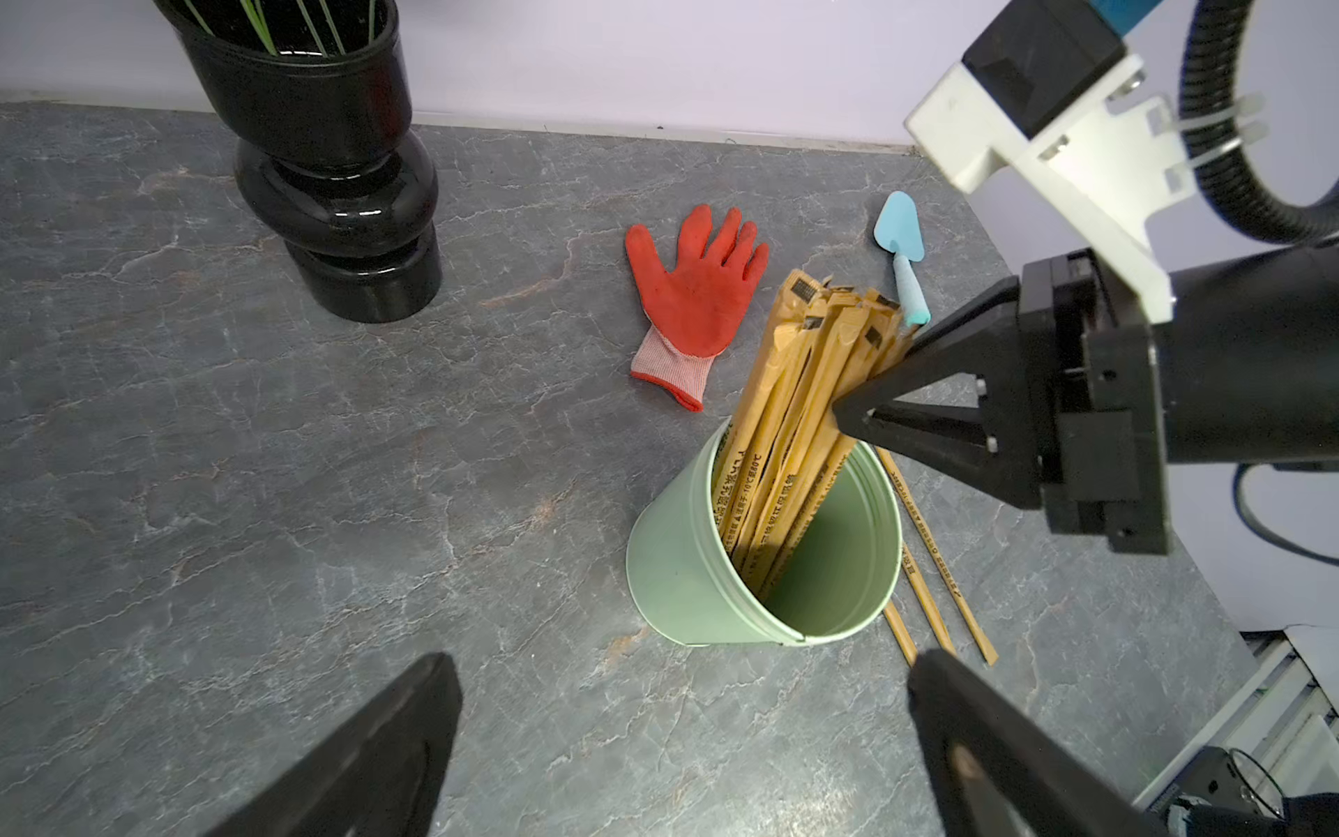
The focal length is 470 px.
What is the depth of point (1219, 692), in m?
0.463
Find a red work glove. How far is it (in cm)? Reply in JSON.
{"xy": [694, 300], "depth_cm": 43.9}
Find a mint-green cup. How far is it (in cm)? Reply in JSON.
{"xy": [694, 600], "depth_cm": 23.0}
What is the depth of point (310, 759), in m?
0.066
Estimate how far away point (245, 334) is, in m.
0.317
